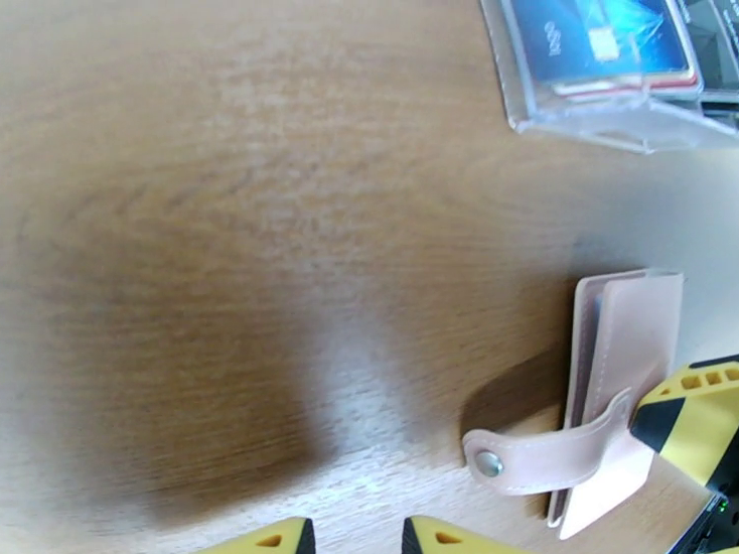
Straight-line distance, gripper fingertips to the credit cards near (x=606, y=39) in centimeters?
14.8
